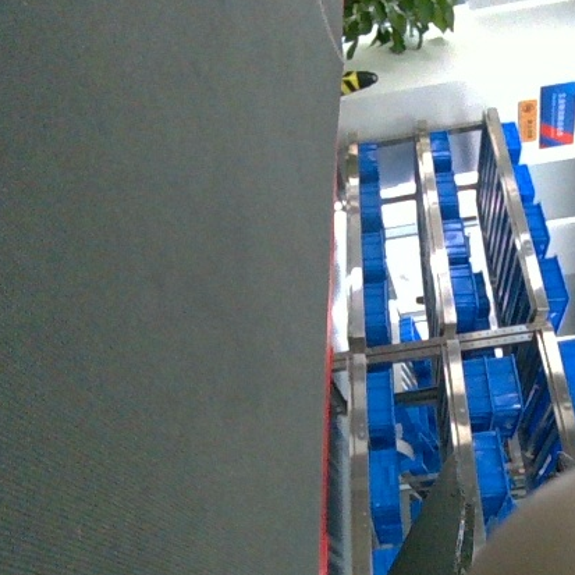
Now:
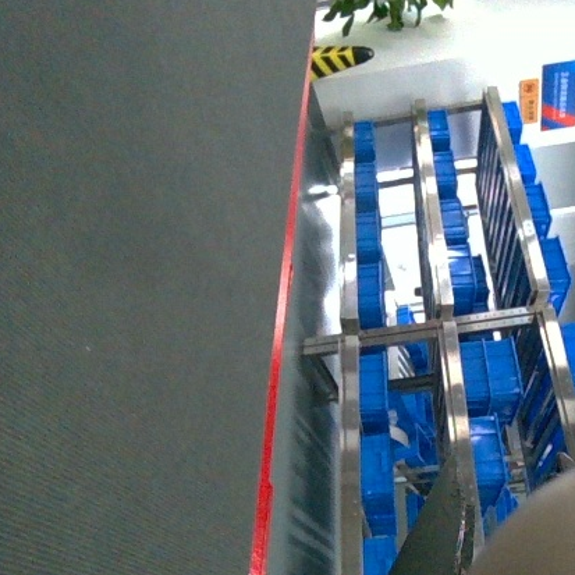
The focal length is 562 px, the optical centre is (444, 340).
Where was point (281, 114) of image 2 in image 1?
[322, 212]
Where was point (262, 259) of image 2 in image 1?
[316, 347]
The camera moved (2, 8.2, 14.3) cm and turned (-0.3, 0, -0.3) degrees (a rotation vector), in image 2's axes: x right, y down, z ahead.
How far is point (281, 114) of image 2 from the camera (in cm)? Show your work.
Match in image 1: (322, 212)
Lens distortion: small
With the camera's turn undone = (322, 212) rotated by (0.3, 0, 0.3) degrees = (323, 208)
Disparity in y = 208 - 114 = 94 px
Pixels from centre = 208 - 340 = -132 px
Depth = (focal length * move down - pixels from centre * move ahead) / disparity = (562 * 8.2 - (-132) * 14.3) / 94 = (4608.4 - (-1887.6)) / 94 = 6496 / 94 = 69.1 cm
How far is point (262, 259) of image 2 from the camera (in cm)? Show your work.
Match in image 1: (316, 347)
Lens distortion: small
With the camera's turn undone = (316, 347) rotated by (0.3, 0, 0.3) degrees = (316, 343)
Disparity in y = 343 - 259 = 84 px
Pixels from centre = 343 - 340 = 3 px
Depth = (focal length * move down - pixels from centre * move ahead) / disparity = (562 * 8.2 - 3 * 14.3) / 84 = (4608.4 - 42.9) / 84 = 4565.5 / 84 = 54.4 cm
